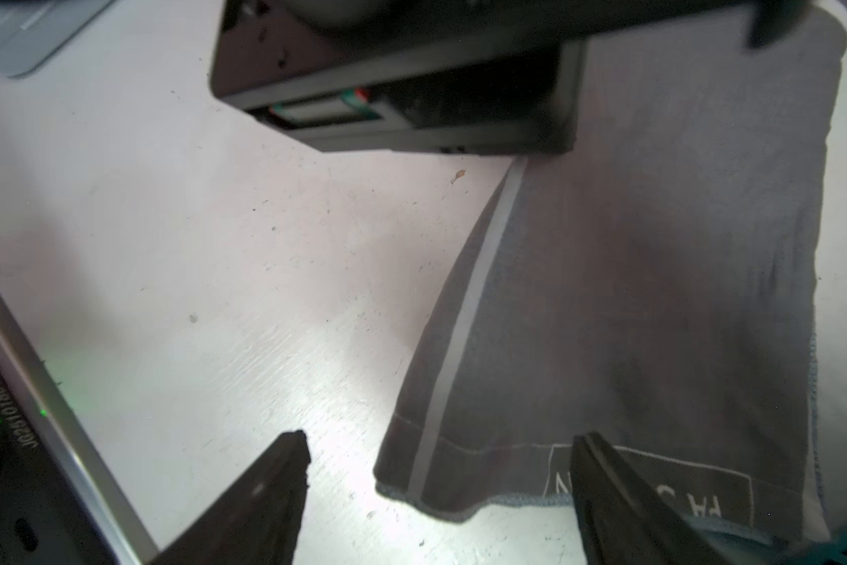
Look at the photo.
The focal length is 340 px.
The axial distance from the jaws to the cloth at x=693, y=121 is 6.1 inches.
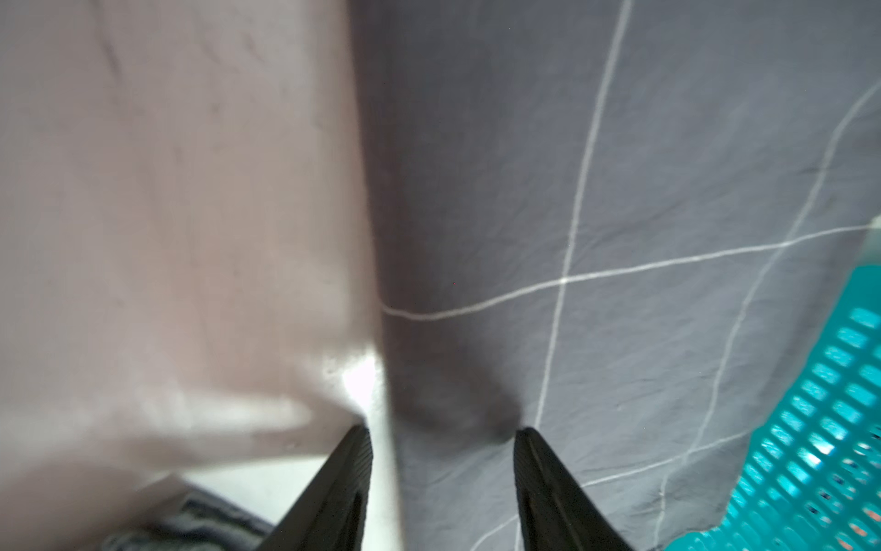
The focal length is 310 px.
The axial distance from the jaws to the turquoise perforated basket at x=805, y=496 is 1.0 inches.
